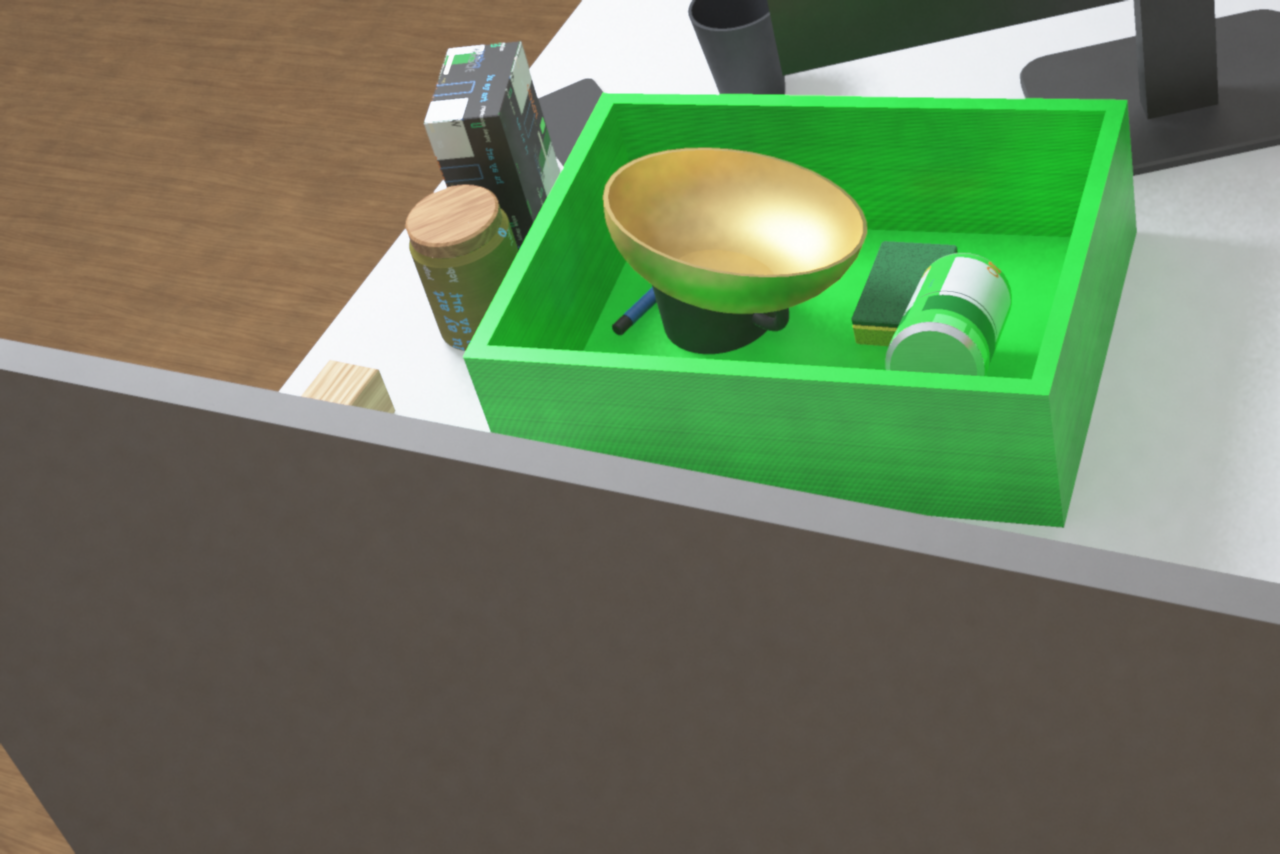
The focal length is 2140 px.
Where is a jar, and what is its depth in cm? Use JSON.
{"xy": [460, 257], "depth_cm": 158.1}
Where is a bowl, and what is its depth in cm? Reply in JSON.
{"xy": [732, 228], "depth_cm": 154.6}
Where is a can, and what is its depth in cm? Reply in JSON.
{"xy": [953, 318], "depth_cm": 140.2}
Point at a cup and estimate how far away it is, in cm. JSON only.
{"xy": [738, 45], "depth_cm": 173.6}
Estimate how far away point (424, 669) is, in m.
1.130
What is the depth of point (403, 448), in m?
0.990
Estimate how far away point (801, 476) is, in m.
1.436
